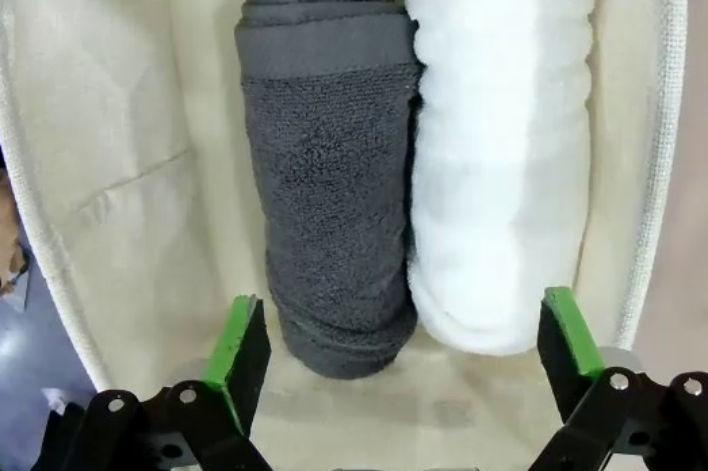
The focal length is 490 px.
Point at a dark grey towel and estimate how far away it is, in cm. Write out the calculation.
Location: (330, 202)
Edges: (255, 184), (410, 166)
Apparent size = sqrt((410 - 255)**2 + (184 - 166)**2) = 156 px
Real size ~ 7.0 cm
Depth = focal length * real size / apparent size = 490 * 7.0 / 156 = 22.0 cm
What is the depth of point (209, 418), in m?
0.084
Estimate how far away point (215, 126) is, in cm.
26.4
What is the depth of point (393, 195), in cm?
21.6
